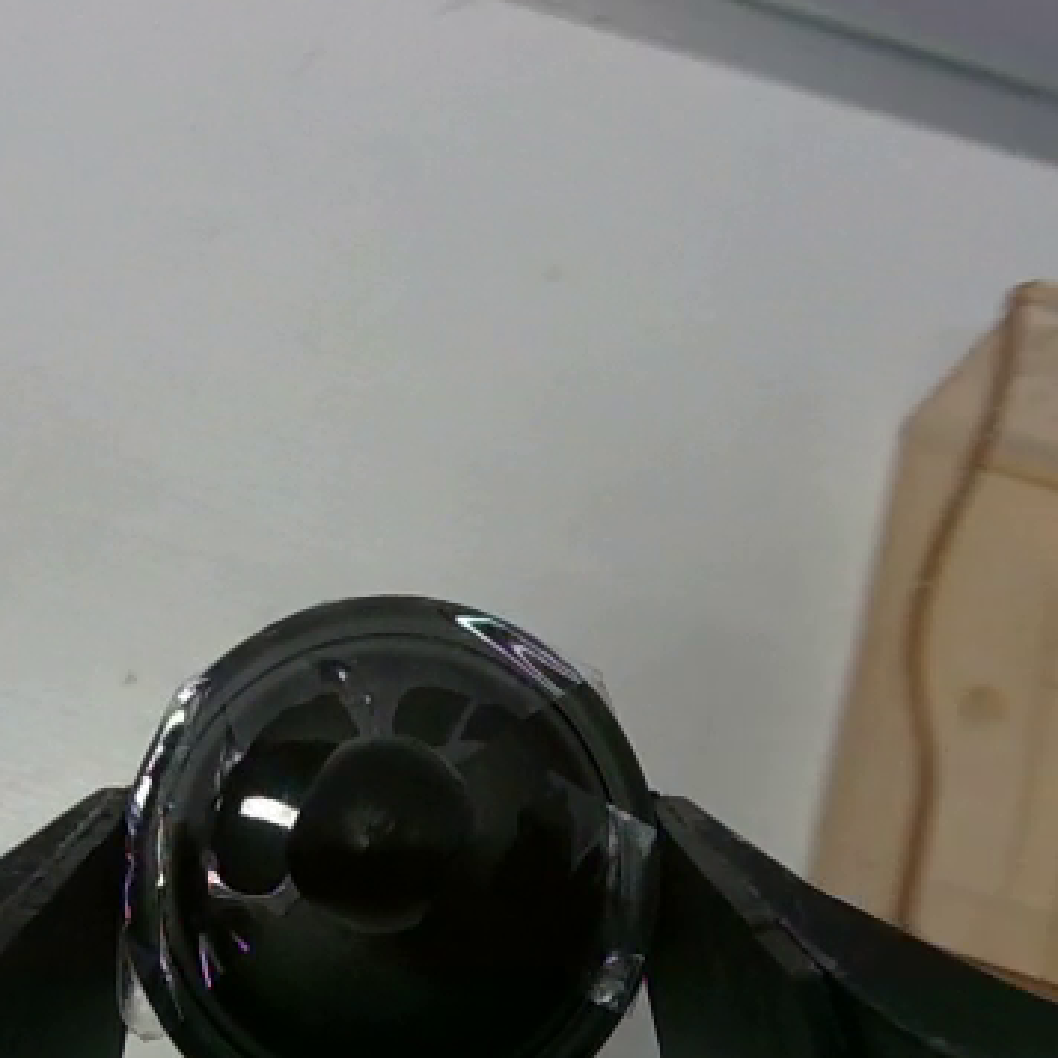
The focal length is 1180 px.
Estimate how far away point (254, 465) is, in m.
0.32
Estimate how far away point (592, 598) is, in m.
0.31
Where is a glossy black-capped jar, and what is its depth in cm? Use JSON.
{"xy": [393, 818], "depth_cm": 11.5}
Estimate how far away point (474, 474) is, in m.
0.32
